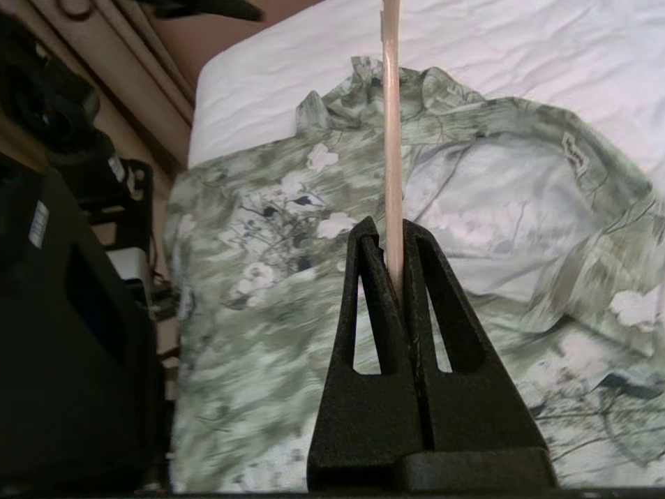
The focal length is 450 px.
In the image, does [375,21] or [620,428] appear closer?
[620,428]

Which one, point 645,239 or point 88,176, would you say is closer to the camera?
point 645,239

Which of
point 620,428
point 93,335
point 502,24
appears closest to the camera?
point 620,428

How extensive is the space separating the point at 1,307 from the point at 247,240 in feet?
0.909

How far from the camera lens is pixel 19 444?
0.363m

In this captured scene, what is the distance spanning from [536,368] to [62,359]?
0.342 meters

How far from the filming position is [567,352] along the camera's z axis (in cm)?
32.5

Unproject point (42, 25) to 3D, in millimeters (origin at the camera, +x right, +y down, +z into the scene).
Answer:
(-609, -471, 973)

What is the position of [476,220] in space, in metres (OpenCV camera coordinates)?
(0.140, -0.029, 0.430)

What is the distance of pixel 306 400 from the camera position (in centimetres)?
38.3

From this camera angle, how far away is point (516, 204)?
1.378 ft

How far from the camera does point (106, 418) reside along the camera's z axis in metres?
0.380

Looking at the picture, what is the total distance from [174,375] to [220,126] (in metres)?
0.403

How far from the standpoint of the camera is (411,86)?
59.4 centimetres

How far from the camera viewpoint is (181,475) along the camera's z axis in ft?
1.333

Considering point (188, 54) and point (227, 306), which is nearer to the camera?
point (227, 306)

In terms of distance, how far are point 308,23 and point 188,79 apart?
1.710 feet

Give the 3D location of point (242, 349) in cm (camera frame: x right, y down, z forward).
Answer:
(-8.9, 9.8, 44.9)

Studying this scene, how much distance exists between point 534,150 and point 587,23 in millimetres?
241

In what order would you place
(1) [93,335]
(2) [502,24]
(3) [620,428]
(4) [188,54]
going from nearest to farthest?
(3) [620,428], (1) [93,335], (2) [502,24], (4) [188,54]

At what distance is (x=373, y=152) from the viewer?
547mm

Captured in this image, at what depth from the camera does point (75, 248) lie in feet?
1.250

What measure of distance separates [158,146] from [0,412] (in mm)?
1015
